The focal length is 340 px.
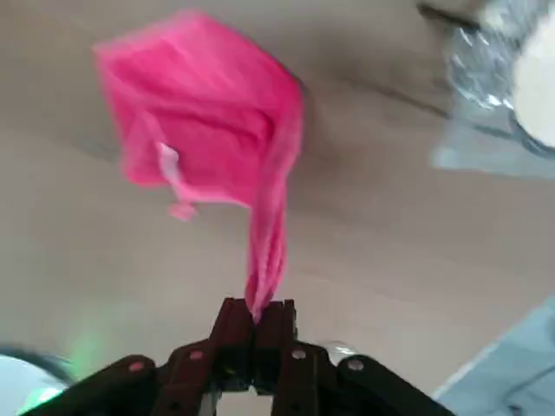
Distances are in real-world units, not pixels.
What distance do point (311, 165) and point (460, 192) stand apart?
15.1cm

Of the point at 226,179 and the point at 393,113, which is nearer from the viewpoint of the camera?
the point at 393,113

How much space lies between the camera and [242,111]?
0.975ft

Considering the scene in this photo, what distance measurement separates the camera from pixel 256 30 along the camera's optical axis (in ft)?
0.87

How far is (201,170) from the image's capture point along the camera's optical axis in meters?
0.33

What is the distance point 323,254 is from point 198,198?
0.15 m

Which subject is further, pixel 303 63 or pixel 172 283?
pixel 172 283

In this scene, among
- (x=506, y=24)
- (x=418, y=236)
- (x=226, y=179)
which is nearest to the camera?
(x=506, y=24)

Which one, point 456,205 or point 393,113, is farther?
point 456,205

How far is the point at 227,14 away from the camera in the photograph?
261 millimetres

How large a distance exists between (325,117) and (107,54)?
194 mm

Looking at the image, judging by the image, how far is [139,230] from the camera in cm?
38.8

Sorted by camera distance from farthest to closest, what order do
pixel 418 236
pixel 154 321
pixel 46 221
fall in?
pixel 154 321 > pixel 46 221 > pixel 418 236

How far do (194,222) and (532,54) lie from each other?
34.1 centimetres

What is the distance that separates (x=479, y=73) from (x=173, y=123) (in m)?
0.26

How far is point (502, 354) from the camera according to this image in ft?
5.21

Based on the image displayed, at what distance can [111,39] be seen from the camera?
27.7cm

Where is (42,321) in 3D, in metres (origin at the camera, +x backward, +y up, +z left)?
(-0.499, -0.166, 0.357)

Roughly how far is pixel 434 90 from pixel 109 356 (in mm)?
587

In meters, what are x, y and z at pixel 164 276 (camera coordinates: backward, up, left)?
(-0.427, -0.083, 0.148)

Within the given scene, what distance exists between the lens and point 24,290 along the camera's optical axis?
0.46 meters

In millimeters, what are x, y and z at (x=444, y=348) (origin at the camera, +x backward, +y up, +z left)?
(-464, -191, -229)

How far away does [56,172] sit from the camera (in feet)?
1.16
